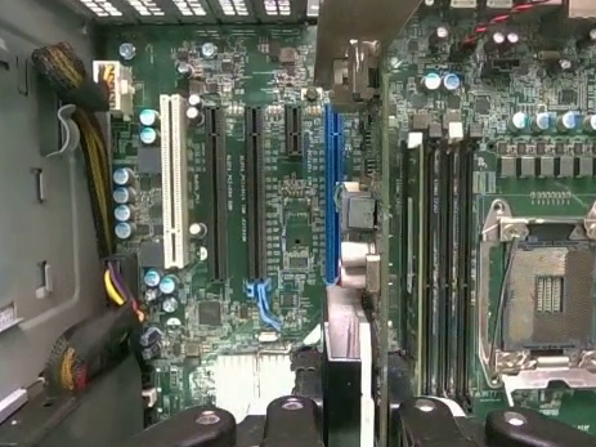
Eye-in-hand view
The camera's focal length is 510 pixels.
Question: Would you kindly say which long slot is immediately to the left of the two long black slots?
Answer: The white slot

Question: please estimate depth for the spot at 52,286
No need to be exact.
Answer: Roughly 8 inches

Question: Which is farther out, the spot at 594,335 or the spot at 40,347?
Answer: The spot at 594,335

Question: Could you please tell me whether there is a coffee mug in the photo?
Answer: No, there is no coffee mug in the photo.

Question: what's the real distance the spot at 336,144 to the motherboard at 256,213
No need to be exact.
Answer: Roughly 2 inches

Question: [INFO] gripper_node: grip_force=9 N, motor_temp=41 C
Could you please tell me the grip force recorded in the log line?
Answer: The recorded grip force is 9 N.

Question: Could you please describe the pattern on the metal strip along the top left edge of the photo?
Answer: Rows of small ventilation holes

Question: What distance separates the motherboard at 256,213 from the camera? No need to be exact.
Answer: Roughly 10 inches

